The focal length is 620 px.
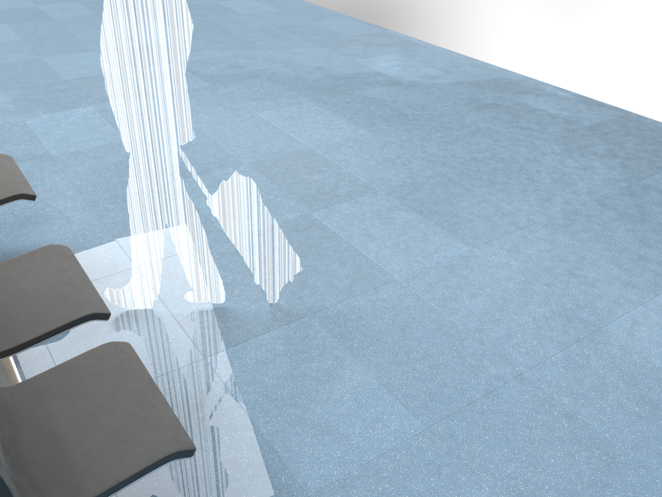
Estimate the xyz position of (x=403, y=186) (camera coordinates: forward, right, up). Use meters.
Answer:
(3.72, 0.43, 0.37)

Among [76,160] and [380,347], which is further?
[76,160]

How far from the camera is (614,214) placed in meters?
3.53

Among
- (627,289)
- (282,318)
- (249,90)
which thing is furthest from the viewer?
(249,90)

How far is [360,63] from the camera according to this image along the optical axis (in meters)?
5.82

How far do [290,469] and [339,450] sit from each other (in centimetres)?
18

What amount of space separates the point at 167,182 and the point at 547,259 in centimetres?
188

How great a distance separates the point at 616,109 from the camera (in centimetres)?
499

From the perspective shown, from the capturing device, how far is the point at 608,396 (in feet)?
7.65

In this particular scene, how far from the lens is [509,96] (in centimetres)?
516

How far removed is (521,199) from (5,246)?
9.11 feet

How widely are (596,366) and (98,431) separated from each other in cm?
186

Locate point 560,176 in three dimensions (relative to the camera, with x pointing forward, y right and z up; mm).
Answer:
(3917, 1431, 452)

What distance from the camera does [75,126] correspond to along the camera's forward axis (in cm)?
433

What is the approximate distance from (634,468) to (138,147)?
2.03 metres

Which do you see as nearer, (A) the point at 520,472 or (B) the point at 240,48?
(A) the point at 520,472

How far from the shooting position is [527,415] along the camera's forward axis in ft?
7.34

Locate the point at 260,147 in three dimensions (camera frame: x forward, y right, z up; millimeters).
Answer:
(4134, -470, 672)

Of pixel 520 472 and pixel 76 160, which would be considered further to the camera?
pixel 76 160

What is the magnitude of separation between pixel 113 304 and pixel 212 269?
0.48 m

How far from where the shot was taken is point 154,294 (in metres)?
2.63

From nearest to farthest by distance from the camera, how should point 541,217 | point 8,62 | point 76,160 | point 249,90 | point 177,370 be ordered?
point 177,370 < point 541,217 < point 76,160 < point 249,90 < point 8,62

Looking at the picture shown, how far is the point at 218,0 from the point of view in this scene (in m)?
7.98
